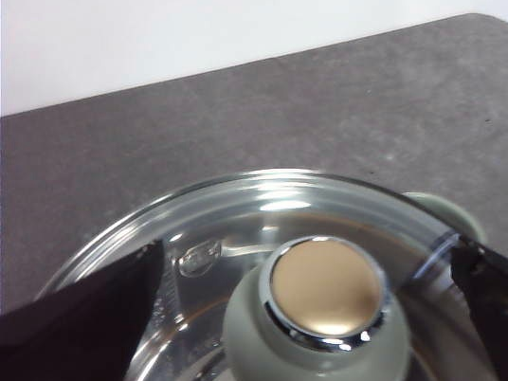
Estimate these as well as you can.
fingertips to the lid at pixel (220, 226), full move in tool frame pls Left: 0.055 metres, down: 0.057 metres, forward: 0.120 metres
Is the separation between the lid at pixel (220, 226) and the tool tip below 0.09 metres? Nope
